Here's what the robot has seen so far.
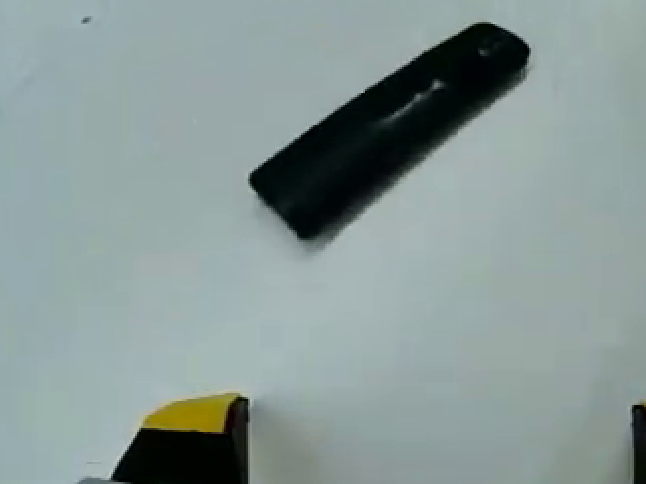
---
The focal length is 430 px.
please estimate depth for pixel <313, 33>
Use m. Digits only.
0.240
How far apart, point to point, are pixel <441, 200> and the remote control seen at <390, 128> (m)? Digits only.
0.038
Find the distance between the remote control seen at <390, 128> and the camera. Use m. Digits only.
0.177
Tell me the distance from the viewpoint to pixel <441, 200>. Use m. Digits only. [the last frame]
0.174
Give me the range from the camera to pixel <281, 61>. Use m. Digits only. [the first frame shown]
0.231
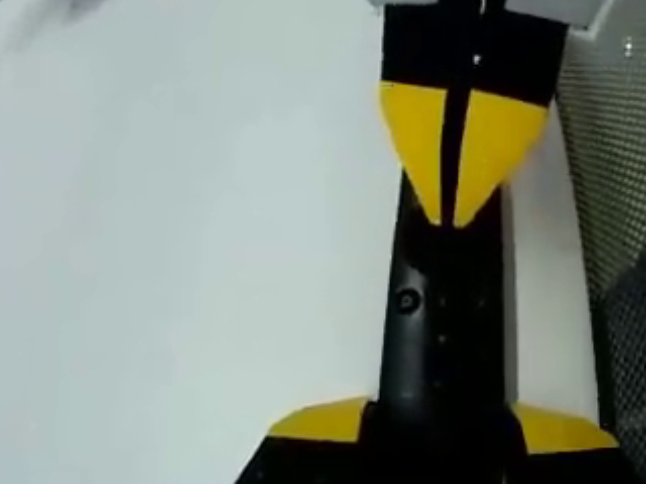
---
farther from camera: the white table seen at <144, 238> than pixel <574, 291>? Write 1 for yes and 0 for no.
1
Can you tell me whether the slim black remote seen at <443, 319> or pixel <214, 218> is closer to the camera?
slim black remote seen at <443, 319>
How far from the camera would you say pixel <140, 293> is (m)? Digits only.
0.184
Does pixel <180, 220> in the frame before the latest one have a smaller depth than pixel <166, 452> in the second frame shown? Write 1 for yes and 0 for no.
0
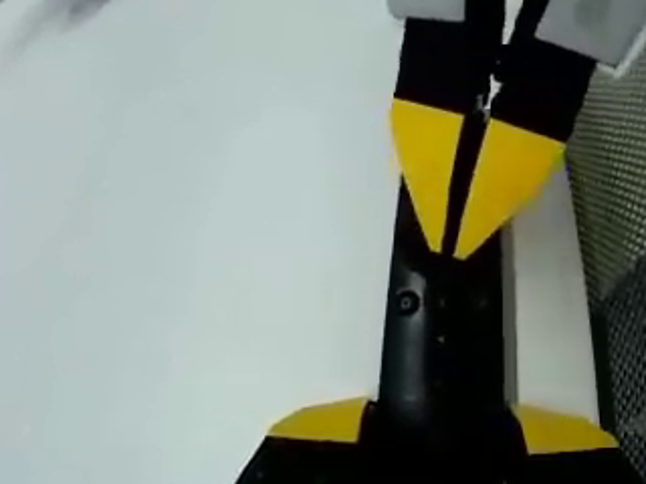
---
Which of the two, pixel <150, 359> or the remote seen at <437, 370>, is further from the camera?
pixel <150, 359>
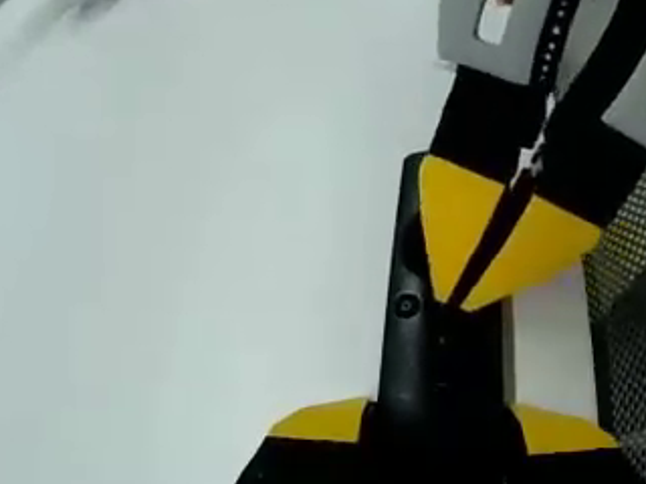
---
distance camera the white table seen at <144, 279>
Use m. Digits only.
0.187
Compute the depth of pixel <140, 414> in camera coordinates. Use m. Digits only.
0.155
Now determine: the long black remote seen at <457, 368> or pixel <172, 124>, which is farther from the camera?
pixel <172, 124>
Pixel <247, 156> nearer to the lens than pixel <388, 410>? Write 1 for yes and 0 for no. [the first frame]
0
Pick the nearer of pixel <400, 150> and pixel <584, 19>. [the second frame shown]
pixel <584, 19>
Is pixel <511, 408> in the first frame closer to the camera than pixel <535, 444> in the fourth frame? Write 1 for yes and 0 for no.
0
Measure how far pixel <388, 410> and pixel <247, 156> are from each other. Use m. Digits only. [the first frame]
0.130
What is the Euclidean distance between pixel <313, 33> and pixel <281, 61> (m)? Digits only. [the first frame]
0.030
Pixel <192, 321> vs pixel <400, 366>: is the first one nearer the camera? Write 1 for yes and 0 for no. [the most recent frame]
0
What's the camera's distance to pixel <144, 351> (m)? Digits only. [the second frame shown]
0.170
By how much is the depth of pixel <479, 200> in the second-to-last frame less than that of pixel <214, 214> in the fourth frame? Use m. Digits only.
0.072
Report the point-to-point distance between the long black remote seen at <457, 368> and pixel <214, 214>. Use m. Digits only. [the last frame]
0.126
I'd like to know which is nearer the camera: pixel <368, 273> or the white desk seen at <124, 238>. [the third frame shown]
pixel <368, 273>
